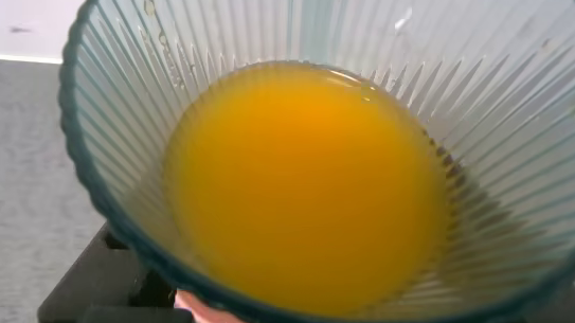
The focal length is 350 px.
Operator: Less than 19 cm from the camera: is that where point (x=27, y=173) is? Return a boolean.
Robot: False
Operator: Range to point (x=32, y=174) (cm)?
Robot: 30.5
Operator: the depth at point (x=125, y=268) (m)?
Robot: 0.074
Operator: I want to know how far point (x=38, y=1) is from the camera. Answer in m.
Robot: 0.322
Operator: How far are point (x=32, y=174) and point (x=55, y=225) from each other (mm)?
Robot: 60
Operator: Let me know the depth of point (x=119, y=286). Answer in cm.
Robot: 7.0
